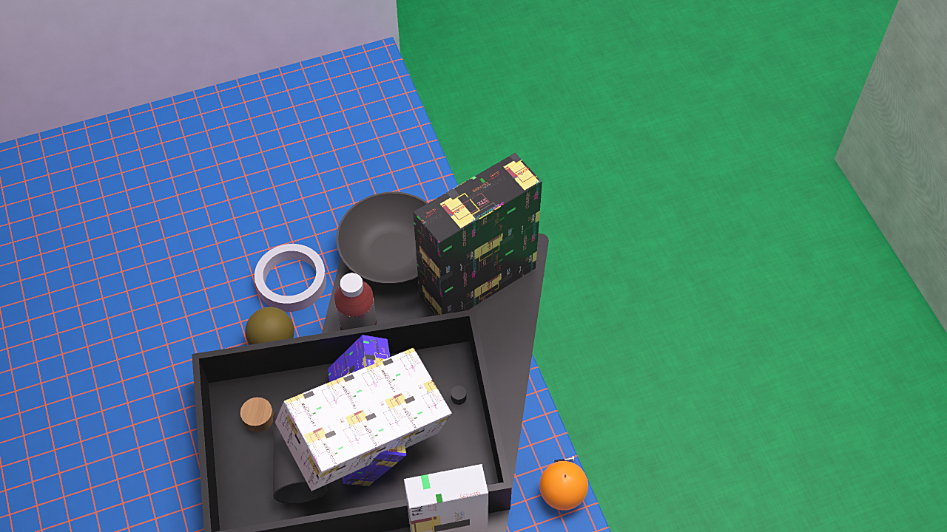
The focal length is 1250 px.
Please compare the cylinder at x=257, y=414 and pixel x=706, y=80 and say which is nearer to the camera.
cylinder at x=257, y=414
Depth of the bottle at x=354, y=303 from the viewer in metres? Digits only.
1.67
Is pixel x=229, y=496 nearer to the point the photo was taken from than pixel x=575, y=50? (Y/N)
Y
